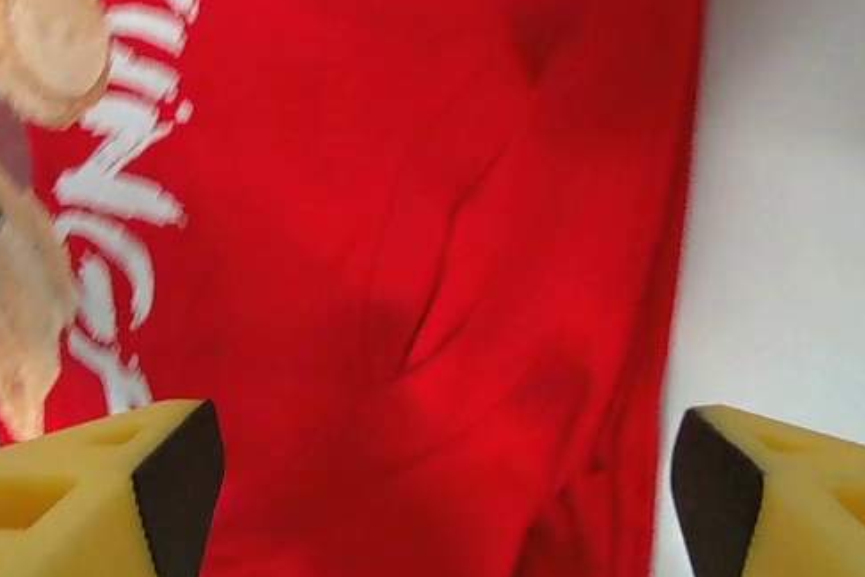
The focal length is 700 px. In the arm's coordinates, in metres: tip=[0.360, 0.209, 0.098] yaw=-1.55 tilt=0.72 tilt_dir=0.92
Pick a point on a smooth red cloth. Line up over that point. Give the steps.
Smooth red cloth: pixel (424, 162)
Going straight down, the gripper lands at: (638, 324)
Offset right in the picture: about -0.057 m
Offset up in the picture: about 0.035 m
Picture right, in the arm's axes = (cos(yaw), sin(yaw)) = (cos(-1.55), sin(-1.55)) = (0.021, -1.000)
Picture up, in the arm's axes = (-sin(yaw), cos(yaw)) = (1.000, 0.021)
Move = offset right * picture right + offset up * picture up = -0.057 * (0.021, -1.000) + 0.035 * (1.000, 0.021) = (0.034, 0.058) m
Goal = tip + move = (0.360, 0.209) + (0.034, 0.058) = (0.394, 0.267) m
Distance to move = sqrt(0.034^2 + 0.058^2) = 0.067 m
Lined up already (within 0.02 m)? 0.067 >= 0.02, so no
